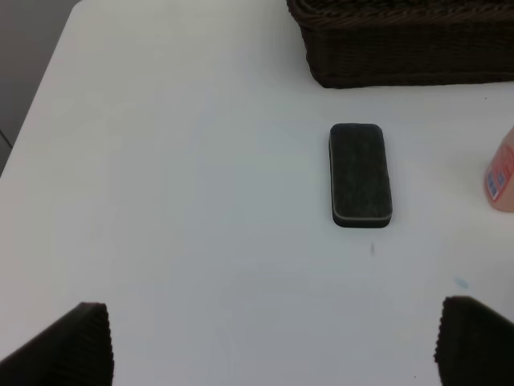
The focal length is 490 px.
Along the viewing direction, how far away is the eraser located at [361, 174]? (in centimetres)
Maybe 43.9 centimetres.
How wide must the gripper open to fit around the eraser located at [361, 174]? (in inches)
2.0 inches wide.
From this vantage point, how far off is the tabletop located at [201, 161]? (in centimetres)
Maybe 47.2 centimetres.
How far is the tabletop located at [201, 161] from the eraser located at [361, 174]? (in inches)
It's about 6.0 inches.
